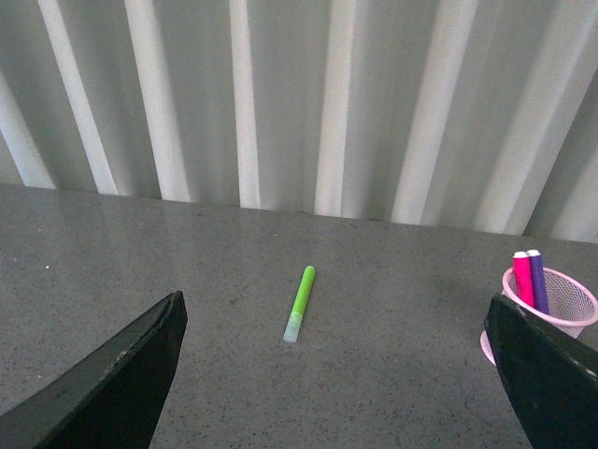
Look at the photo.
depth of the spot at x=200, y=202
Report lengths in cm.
Approx. 74.2 cm
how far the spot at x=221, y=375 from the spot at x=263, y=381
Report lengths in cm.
Approx. 4.4 cm
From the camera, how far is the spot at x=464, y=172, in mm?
Approx. 660 mm
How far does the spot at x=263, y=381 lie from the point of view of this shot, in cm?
Approx. 39.2 cm
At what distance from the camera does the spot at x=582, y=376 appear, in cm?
Approx. 7.0 cm
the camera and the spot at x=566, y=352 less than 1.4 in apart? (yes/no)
No
